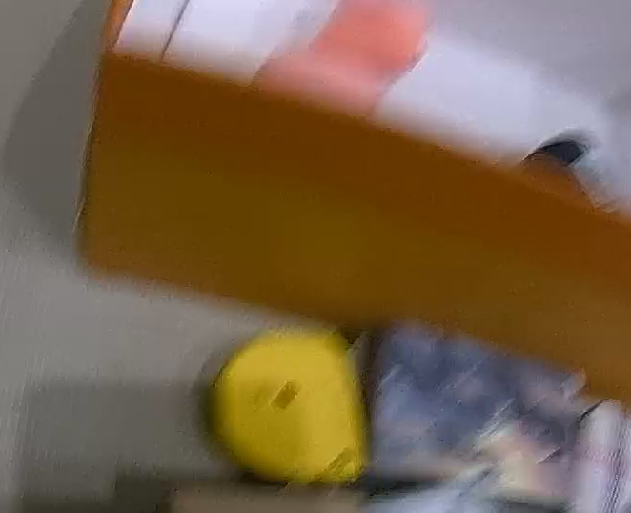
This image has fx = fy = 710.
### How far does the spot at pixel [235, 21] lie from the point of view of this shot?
I'd estimate 13.7 in.

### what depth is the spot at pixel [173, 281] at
9.9 in, roughly.

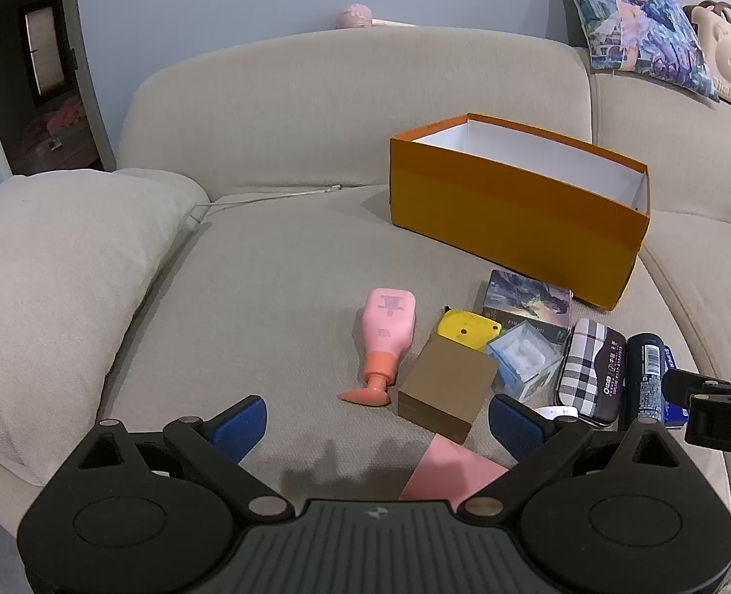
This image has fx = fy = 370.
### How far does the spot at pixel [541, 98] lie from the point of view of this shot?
I'd estimate 20.2 in.

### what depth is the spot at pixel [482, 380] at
9.6 in, roughly.

